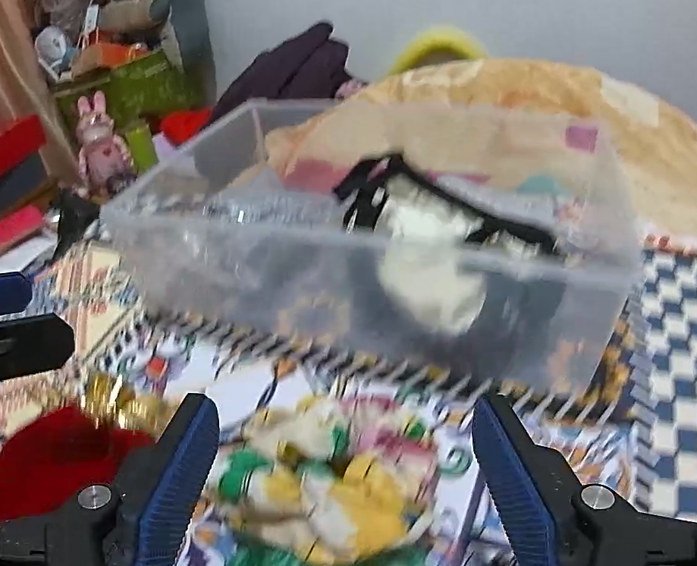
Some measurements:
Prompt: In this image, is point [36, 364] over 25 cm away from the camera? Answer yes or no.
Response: no

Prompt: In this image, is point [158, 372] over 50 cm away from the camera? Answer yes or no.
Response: no

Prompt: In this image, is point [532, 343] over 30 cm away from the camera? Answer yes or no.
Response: no

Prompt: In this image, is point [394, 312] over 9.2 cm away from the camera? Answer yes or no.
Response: yes

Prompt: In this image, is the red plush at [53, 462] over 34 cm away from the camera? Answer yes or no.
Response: no

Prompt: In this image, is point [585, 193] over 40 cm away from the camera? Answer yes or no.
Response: no

